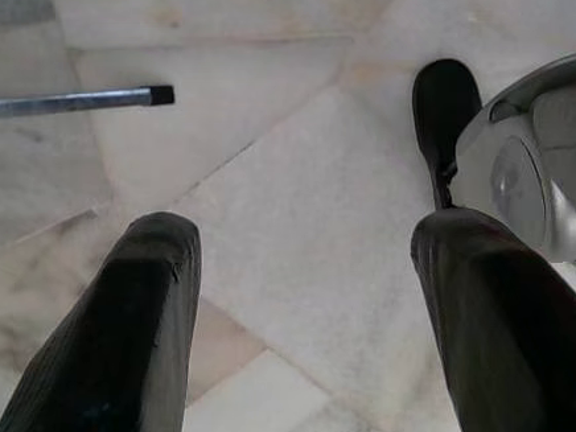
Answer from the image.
In this image, which is closer: the point at (459, 11) or the point at (35, 278)? Answer in a sentence.
The point at (459, 11) and the point at (35, 278) differ in depth, and the closer of them is the point at (459, 11).
Camera distance of the point at (115, 201)? Answer in a sentence.
The camera's distance to the point at (115, 201) comes out to 0.683 metres.
distance camera the point at (299, 424)
Answer in a sentence.
Looking through the camera, the point at (299, 424) is about 0.734 metres away.
Is the point at (531, 268) or is the point at (293, 245) the farther one from the camera? Answer in a sentence.
Of the point at (531, 268) and the point at (293, 245), the one farther from the camera is the point at (293, 245).
Please give distance of the point at (115, 201) from the point at (554, 95). Answer in a sentence.
The actual distance between the point at (115, 201) and the point at (554, 95) is close to 0.560 metres.
How far does the point at (554, 95) lie from the point of view of this shot? Answer in a sentence.
From the viewpoint of this photo, the point at (554, 95) is 0.237 metres away.
